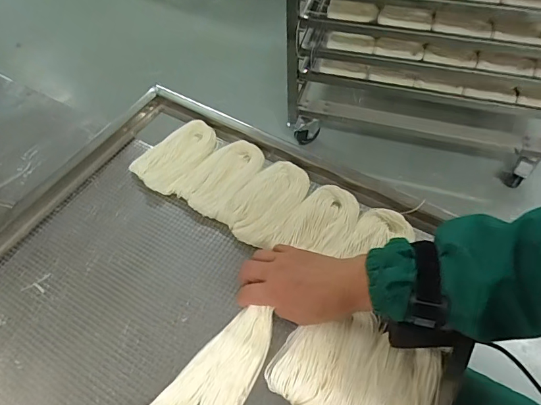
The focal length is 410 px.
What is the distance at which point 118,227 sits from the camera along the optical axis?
583mm

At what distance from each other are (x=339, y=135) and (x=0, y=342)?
1.338 m

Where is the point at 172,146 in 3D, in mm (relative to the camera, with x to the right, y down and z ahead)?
(-151, -86, 638)

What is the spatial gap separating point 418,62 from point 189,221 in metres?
0.936

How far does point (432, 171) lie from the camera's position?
1.573m

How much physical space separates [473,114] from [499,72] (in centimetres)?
34.1

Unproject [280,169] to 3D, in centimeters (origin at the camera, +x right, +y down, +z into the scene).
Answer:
(1.4, -4.9, 61.9)

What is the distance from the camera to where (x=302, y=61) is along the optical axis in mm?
1237

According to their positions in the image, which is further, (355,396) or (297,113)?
(297,113)

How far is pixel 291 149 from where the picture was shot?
24.78 inches

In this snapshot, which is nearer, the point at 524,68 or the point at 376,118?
the point at 524,68

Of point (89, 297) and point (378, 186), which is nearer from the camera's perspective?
point (89, 297)

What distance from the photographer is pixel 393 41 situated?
1.177 m

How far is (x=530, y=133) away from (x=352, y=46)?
0.703 metres

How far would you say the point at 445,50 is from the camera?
3.823 ft

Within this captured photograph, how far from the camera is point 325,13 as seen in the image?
1.162m

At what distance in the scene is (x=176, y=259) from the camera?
55.3 cm

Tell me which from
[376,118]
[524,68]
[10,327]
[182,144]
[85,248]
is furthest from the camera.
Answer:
[376,118]

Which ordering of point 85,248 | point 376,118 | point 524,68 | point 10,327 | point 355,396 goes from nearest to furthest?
point 355,396 → point 10,327 → point 85,248 → point 524,68 → point 376,118

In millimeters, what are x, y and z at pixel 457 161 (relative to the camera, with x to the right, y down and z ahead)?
(690, -152, 1525)

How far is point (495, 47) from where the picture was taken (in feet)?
3.665

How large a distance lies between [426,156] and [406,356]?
4.030ft

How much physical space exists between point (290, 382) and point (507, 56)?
1.096 m
